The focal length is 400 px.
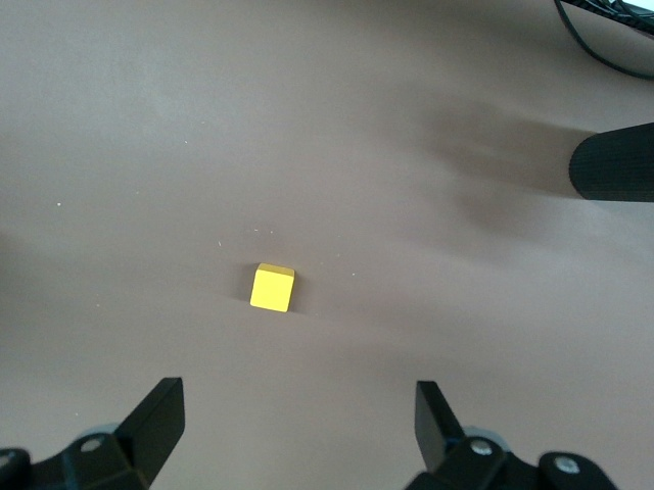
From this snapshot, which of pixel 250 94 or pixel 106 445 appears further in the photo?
pixel 250 94

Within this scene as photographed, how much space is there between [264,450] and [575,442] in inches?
19.64

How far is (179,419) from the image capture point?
0.483 ft

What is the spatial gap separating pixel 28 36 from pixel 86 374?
0.46m

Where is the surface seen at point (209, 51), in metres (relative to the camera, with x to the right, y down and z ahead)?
(-0.155, -0.254, 0.511)

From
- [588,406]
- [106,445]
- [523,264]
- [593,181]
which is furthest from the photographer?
[588,406]

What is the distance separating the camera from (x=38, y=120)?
51.0 cm

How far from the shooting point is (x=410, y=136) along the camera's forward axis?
21.37 inches

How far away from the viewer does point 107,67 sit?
506 mm

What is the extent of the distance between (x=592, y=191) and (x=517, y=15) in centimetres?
25.7

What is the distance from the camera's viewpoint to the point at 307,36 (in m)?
0.52

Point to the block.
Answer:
(273, 289)

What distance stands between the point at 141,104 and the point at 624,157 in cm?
59.2

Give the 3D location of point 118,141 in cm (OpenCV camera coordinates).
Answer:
(-28.0, -14.0, 52.0)

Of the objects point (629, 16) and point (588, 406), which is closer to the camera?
point (629, 16)

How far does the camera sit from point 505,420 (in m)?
0.62

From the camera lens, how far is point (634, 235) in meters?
0.58

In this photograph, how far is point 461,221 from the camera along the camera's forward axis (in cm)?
56.5
